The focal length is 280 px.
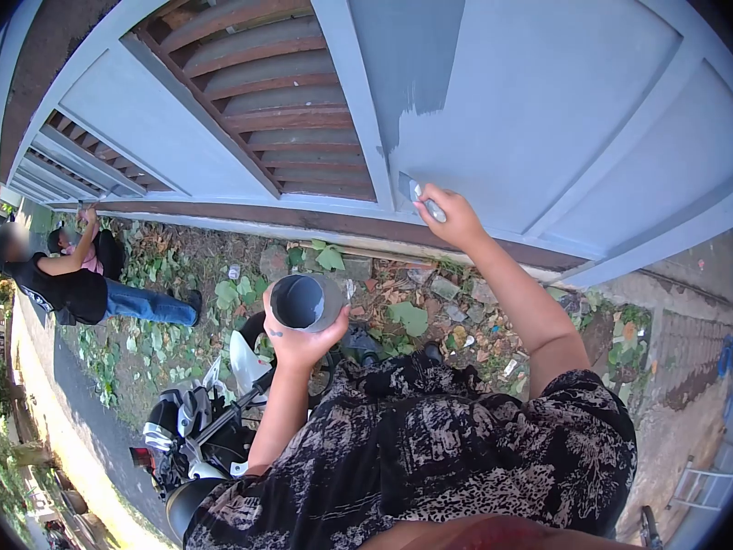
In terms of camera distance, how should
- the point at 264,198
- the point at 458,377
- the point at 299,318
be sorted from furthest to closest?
the point at 264,198
the point at 458,377
the point at 299,318

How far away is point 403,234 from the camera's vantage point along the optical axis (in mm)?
1150

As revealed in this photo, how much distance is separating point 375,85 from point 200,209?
1378 millimetres

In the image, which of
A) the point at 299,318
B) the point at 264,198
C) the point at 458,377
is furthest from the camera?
the point at 264,198

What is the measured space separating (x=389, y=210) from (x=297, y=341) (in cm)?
61.0

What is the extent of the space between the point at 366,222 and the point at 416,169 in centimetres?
51.2

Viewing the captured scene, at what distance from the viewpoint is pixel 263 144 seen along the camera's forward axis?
0.69 m

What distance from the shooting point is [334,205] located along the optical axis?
929 millimetres

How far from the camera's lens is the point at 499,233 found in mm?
813

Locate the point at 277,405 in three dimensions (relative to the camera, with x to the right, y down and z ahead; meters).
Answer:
(-0.132, 0.195, 0.372)

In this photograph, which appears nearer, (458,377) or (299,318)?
(299,318)

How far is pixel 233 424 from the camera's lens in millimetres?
794

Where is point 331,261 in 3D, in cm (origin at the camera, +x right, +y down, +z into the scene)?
(-17.3, -6.7, 138.1)

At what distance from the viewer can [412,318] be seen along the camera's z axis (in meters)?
1.40

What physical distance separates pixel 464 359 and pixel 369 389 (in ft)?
3.56

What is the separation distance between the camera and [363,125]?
0.48m

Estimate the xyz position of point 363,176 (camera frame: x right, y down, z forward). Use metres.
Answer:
(-0.009, -0.282, 0.769)

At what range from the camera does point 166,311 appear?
1.39m

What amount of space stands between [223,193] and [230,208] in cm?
30.8

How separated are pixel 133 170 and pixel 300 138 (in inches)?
36.86

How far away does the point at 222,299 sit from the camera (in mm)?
1629
